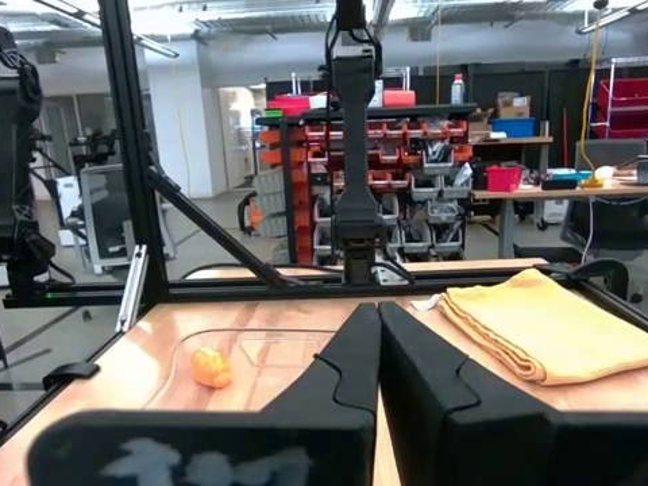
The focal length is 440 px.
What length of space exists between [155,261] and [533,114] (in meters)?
3.044

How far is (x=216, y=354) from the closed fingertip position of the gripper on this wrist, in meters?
0.402

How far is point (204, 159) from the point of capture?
392.4 centimetres

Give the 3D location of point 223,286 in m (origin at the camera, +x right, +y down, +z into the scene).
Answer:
(-0.159, 0.069, 0.702)

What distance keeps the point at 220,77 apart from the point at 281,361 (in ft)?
12.746

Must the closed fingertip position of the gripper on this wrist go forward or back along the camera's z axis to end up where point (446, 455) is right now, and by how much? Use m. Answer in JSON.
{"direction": "back", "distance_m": 0.050}

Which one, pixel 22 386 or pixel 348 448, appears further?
pixel 22 386

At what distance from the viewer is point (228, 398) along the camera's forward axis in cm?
43.6

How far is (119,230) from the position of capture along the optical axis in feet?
6.547

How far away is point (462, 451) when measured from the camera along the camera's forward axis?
0.053m

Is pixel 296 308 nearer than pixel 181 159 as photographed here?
Yes

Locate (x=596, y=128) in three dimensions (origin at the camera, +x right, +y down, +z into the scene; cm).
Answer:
(173.9, -73.0, 280.1)

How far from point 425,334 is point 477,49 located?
4006mm

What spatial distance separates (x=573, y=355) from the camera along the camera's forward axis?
457 millimetres

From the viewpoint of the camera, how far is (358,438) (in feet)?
0.117

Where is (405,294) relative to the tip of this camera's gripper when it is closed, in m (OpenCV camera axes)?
(0.110, 0.059, 0.551)

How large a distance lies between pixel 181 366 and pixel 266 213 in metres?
1.622

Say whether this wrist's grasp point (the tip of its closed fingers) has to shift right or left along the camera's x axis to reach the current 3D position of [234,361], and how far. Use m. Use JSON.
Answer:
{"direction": "left", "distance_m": 0.114}

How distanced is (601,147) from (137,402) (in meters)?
2.190

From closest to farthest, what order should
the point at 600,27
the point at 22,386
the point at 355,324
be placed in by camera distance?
the point at 355,324 < the point at 22,386 < the point at 600,27

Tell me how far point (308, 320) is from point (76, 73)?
3901mm

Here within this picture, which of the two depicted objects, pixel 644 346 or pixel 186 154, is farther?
pixel 186 154

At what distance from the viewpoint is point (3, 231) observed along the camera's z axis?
2.078 ft

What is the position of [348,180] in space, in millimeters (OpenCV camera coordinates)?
(39, -98, 692)

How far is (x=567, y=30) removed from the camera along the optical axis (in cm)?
351.9

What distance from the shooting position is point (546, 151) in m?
2.717

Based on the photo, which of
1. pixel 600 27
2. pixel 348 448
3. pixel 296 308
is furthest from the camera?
pixel 600 27
